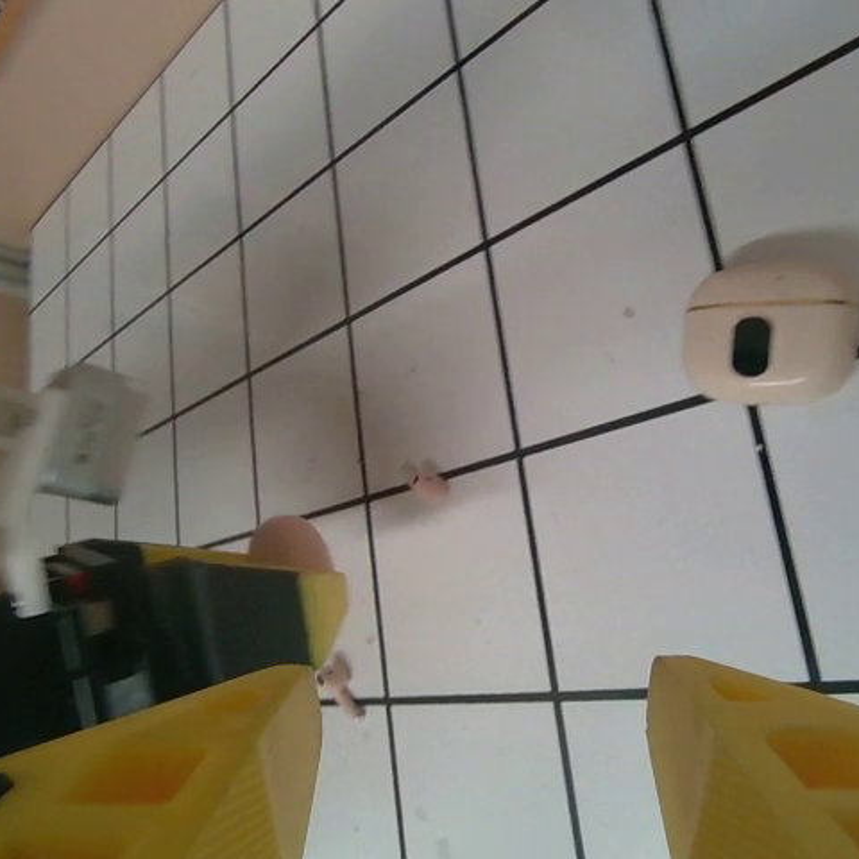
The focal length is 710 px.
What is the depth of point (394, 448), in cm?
35.7
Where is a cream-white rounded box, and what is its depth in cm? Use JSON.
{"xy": [773, 321], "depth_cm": 21.6}
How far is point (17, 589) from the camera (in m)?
0.209
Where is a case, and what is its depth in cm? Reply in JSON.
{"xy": [806, 335], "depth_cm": 21.0}
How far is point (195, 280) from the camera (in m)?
0.511
